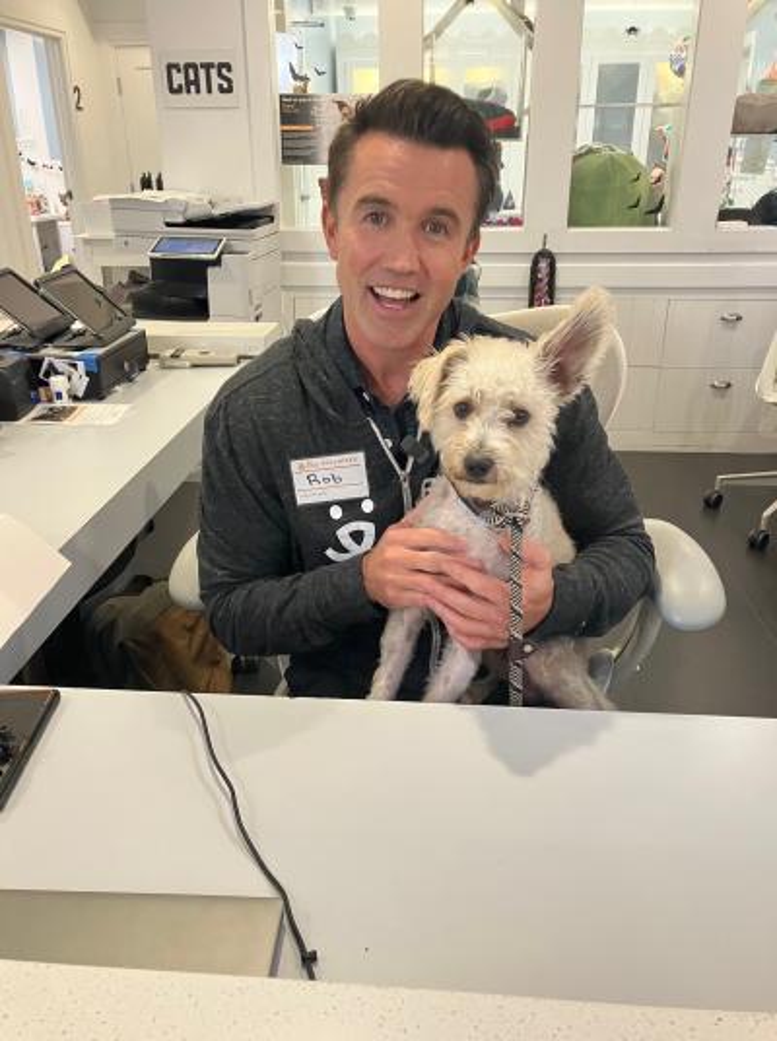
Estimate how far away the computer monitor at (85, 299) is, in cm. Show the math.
Opposite edges: (49, 272), (122, 336)
Real size ≈ 30.6 cm
Size in the image = √((122 - 49)² + (336 - 272)²) = 97 px
Focal length ≈ 780 px
Depth = focal length · real size / size in the image = 780 · 30.6 / 97 = 246.1 cm
